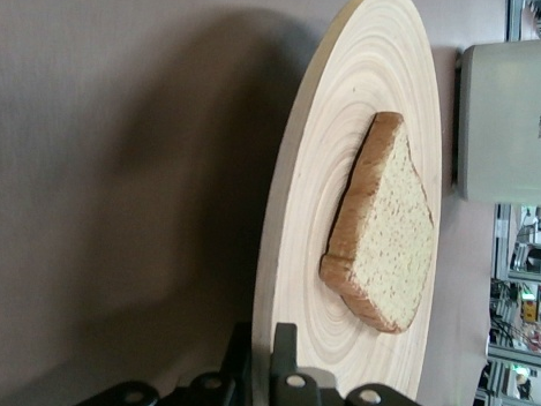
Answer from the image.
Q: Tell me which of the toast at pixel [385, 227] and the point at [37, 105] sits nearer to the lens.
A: The point at [37, 105] sits closer.
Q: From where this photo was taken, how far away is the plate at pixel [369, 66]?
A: 244 millimetres or so.
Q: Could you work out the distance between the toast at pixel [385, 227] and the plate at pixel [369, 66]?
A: Straight line: 96 millimetres.
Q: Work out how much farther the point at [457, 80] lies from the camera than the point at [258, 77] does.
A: Approximately 454 millimetres.
